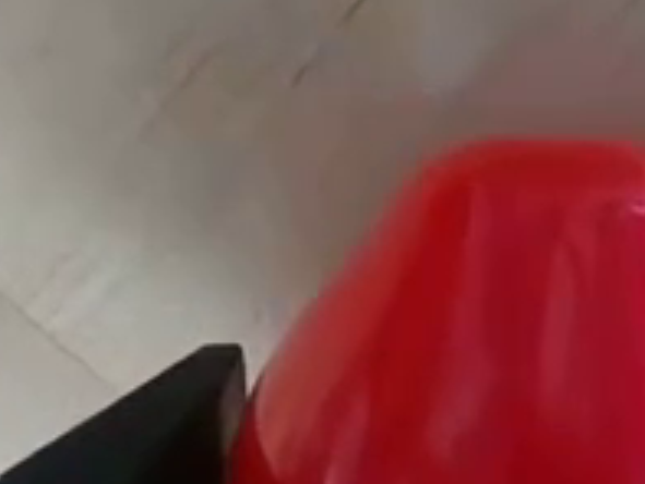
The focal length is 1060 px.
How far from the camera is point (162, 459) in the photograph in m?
0.083

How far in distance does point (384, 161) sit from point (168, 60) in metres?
0.025

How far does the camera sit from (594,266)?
0.074m

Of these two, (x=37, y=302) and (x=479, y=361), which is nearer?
(x=479, y=361)

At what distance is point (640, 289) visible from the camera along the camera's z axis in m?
0.073

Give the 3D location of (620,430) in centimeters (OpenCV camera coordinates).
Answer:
(2.0, 1.3, 7.0)

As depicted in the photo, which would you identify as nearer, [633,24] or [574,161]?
[574,161]

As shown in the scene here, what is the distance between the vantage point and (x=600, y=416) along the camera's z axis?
0.232 ft

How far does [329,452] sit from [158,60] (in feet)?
0.169

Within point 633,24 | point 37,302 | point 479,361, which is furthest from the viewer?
point 37,302

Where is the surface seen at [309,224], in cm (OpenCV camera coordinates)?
(-0.1, -0.2, 11.5)

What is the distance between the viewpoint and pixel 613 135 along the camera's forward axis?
0.347 ft

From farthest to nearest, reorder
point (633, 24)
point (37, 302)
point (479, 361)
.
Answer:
point (37, 302) > point (633, 24) > point (479, 361)

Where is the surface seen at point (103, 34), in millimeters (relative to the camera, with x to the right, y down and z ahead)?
(-22, -22, 112)

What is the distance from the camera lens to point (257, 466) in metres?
0.083

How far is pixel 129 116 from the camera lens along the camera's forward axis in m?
0.115

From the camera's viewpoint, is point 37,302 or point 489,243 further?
point 37,302

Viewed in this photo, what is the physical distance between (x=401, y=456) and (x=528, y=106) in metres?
0.046

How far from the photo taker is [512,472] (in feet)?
0.234

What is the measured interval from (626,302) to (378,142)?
43mm

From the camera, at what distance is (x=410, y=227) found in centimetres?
8.2

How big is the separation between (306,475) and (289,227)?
0.042 m
